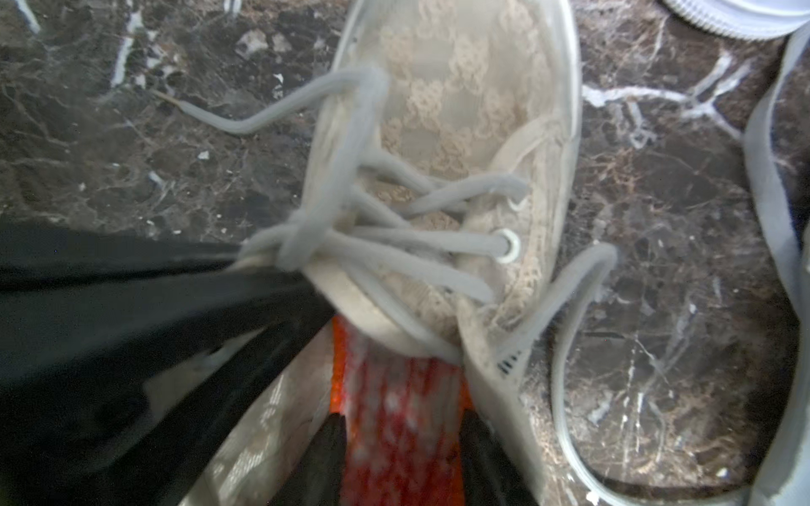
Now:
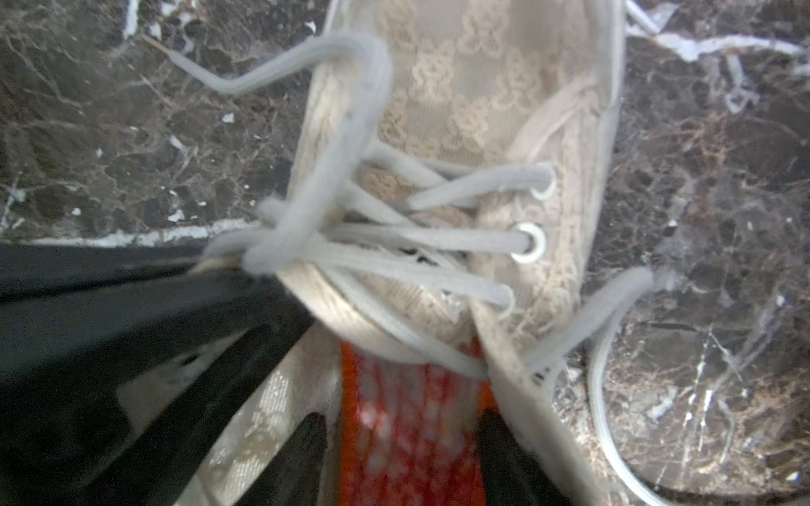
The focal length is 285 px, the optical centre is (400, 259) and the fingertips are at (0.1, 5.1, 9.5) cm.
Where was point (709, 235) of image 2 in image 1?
[628, 252]
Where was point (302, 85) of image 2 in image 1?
[271, 127]
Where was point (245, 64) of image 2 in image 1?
[220, 109]
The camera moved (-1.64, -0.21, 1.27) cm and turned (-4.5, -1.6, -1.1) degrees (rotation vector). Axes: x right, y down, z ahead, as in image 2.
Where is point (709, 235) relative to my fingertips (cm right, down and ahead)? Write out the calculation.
Match in image 1: (628, 252)
Lens distortion: small
Without the rotation = (628, 252) rotated by (4.5, 1.6, 1.1) degrees = (643, 234)
Shift in x = 643 - 709 = -66 px
Pixels from centre = 643 - 400 = 243 px
Depth = (focal length · move right - pixels from centre · move ahead) / shift = (285 · (-1.64) - 243 · 1.27) / (-66) = (-467.4 - 308.61) / (-66) = -776.01 / (-66) = 11.8 cm
Right of the camera = (x - centre x) · depth / focal length = (709 - 400) · 11.8 / 285 = 12.8 cm
Down from the camera = (y - centre y) · depth / focal length = (235 - 259) · 11.8 / 285 = -1.0 cm
From the fingertips = (right, down, depth) - fingertips = (12.8, -1.0, 11.8) - (0.1, 5.1, 9.5) = (12.7, -6.1, 2.3) cm
Is that point where the fingertips would close? no
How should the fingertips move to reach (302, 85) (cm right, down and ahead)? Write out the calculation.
Match in image 1: (271, 127)
Lens distortion: small
Without the rotation = (271, 127) rotated by (4.5, 1.6, 1.1) degrees = (278, 98)
Shift in x = 278 - 302 = -24 px
Pixels from centre = 278 - 400 = -122 px
Depth = (focal length · move right - pixels from centre · move ahead) / shift = (285 · (-1.64) - (-122) · 1.27) / (-24) = (-467.4 - (-154.94)) / (-24) = -312.46 / (-24) = 13.0 cm
Right of the camera ≈ -4.5 cm
Down from the camera ≈ -7.5 cm
From the fingertips = (right, down, depth) - fingertips = (-4.5, -7.5, 13.0) - (0.1, 5.1, 9.5) = (-4.6, -12.6, 3.5) cm
Is that point where the fingertips would close? no
